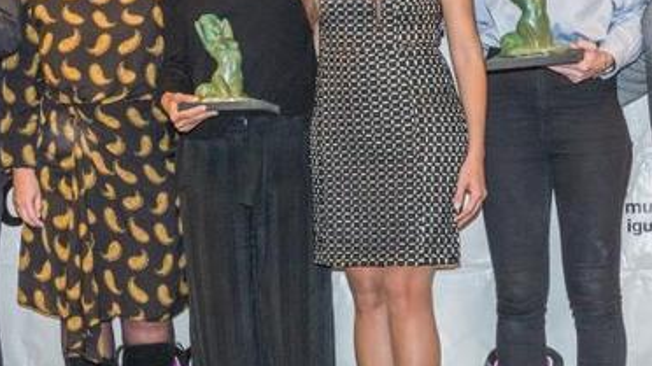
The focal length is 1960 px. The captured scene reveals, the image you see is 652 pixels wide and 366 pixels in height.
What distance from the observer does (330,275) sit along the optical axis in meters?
4.77

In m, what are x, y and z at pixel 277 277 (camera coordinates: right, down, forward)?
(-0.11, 0.22, 4.67)

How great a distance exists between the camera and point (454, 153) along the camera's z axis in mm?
4527

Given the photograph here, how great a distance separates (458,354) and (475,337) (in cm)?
6

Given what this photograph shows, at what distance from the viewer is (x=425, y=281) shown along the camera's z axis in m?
4.58

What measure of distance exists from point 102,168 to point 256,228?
41 centimetres

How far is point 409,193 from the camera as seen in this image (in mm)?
4505

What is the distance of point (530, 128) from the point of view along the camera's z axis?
14.9 ft

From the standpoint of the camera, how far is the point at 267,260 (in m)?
4.66

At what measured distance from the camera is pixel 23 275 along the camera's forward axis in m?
4.90

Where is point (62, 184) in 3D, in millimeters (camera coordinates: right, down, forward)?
(-647, 5, 4788)

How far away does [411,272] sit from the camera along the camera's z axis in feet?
15.0

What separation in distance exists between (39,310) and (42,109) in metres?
0.50

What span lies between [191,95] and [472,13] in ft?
2.25

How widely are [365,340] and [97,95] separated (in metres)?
0.88

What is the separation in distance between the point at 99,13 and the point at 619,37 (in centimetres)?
124

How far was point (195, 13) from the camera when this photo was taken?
4.60 metres

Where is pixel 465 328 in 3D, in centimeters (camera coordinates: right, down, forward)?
(35, 36, 495)
